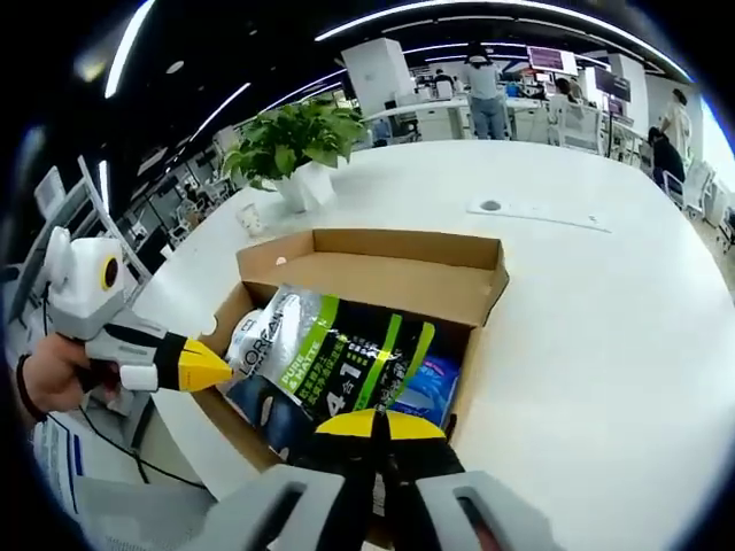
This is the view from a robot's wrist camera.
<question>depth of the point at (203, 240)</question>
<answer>852 millimeters</answer>
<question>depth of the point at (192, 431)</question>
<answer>241 millimeters</answer>
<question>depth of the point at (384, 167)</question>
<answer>712 millimeters</answer>
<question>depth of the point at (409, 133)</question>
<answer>3558 millimeters</answer>
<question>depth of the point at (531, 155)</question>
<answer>551 millimeters</answer>
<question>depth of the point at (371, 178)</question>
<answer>655 millimeters</answer>
